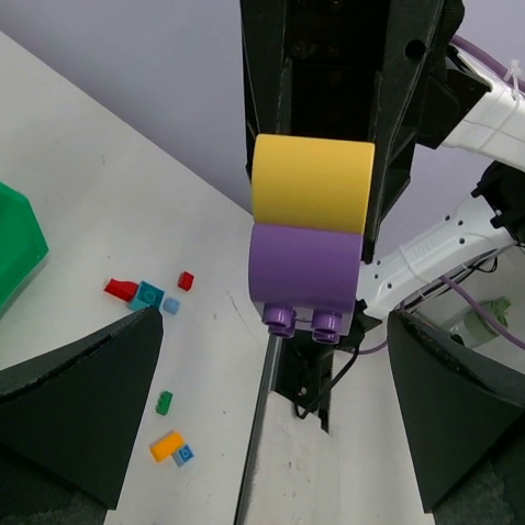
Prompt: Asked to hand over the right-hand one of the two as seen in the picture, which would you give, the yellow brick at (170, 444) or the purple rounded brick at (302, 268)?
Response: the purple rounded brick

Prompt: Reading the image from its top edge downward, does the yellow brick at (170, 444) come after the purple rounded brick at (302, 268)?
Response: yes

Prompt: Is the claim 'the yellow brick at (170, 444) is not on the right side of the photo' correct?
Response: yes

Prompt: First claim: the purple rounded brick at (302, 268) is nearer the camera than the yellow brick at (170, 444). Second claim: the yellow brick at (170, 444) is nearer the camera than the purple rounded brick at (302, 268). Which is false, the first claim or the second claim?
Response: the second claim

Prompt: Towing the purple rounded brick at (302, 268) and the yellow brick at (170, 444) away from the lens together, is the purple rounded brick at (302, 268) the trailing one?
Response: yes

